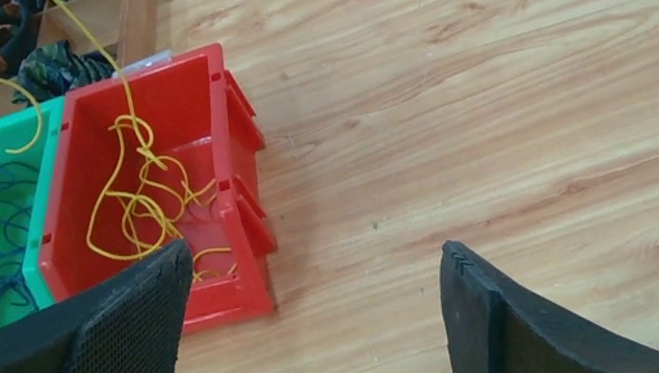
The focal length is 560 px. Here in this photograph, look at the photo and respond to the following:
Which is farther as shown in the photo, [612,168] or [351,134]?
[351,134]

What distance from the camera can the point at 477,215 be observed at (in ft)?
1.133

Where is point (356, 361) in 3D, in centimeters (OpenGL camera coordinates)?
(1.6, -10.0, -32.0)

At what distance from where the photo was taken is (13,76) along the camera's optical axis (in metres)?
0.485

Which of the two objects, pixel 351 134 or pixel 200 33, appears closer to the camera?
pixel 351 134

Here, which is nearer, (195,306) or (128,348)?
(128,348)

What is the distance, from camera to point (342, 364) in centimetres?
32.1

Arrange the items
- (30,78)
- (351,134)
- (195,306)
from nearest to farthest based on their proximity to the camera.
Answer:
(195,306) → (351,134) → (30,78)

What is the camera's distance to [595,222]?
0.321 metres

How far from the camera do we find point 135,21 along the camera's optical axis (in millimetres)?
508

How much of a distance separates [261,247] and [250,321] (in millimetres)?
47

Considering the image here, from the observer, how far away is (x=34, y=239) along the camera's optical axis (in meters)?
0.332

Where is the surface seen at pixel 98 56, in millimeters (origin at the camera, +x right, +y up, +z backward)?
(-194, 109, -470)

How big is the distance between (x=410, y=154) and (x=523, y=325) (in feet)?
0.987

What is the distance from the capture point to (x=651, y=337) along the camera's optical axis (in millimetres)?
281

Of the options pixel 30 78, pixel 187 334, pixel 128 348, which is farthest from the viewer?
pixel 30 78

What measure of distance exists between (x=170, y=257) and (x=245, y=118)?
267mm

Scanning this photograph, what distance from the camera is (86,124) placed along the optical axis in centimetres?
39.6

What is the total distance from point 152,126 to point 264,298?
0.179m

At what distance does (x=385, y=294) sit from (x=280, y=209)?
101 millimetres

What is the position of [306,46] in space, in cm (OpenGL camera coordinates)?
(-2.0, 11.9, -47.3)

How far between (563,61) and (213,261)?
27.9 cm

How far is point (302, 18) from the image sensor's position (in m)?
0.493
